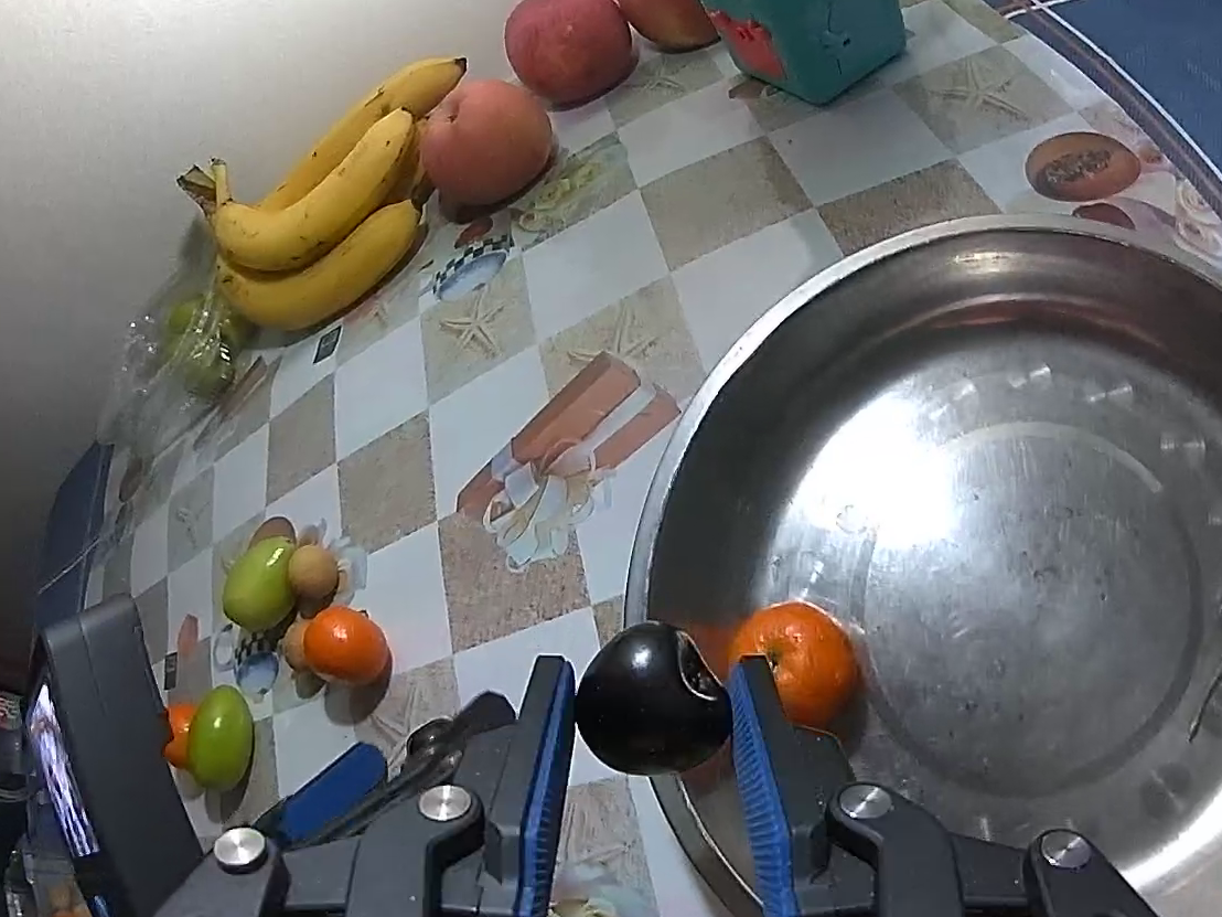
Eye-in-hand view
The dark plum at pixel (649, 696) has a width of 0.028 m.
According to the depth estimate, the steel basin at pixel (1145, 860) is 0.135 m from the camera.
